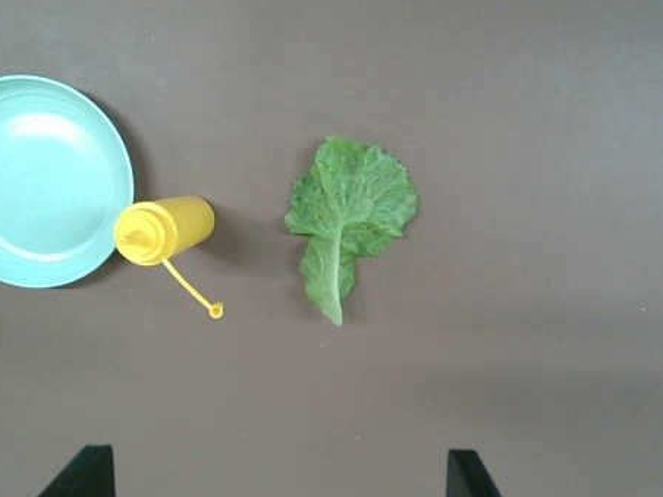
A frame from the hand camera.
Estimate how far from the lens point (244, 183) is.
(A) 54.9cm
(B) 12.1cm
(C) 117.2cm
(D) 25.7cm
(A) 54.9cm
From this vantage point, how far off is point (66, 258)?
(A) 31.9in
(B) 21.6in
(B) 21.6in
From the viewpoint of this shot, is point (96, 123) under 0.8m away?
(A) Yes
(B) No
(A) Yes
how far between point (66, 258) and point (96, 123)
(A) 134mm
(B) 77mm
(A) 134mm
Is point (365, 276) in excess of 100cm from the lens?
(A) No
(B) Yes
(A) No
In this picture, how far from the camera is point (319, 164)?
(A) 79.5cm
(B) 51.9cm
(B) 51.9cm
